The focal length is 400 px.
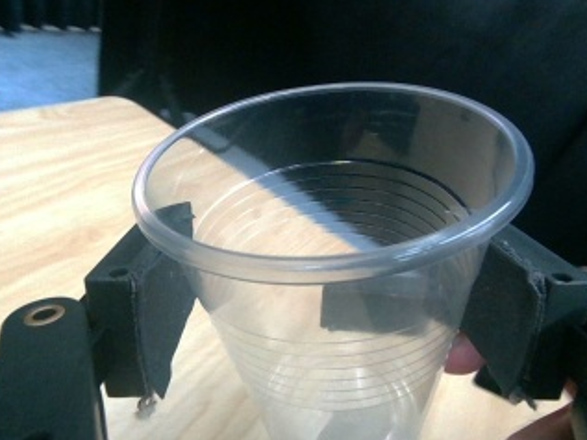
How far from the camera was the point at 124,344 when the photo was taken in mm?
73

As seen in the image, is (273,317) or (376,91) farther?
(376,91)

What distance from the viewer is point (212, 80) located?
1400mm

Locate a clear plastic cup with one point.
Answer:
(334, 211)

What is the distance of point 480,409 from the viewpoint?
1.007ft

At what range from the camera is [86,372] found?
0.056m

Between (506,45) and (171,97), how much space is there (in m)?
1.054

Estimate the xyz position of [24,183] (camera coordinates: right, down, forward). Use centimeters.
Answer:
(-22.3, -3.0, 32.6)

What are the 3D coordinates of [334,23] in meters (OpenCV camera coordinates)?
(0.112, -0.545, 1.111)

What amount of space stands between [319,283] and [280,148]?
77 mm

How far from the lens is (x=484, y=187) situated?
8.9 cm

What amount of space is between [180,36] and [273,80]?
0.381m

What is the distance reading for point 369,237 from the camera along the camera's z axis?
144mm

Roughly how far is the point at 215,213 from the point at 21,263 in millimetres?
227

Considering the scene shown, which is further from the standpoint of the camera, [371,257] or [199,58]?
[199,58]

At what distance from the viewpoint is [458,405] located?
11.92 inches

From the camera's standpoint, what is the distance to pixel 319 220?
5.73 inches

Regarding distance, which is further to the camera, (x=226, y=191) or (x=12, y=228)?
(x=12, y=228)
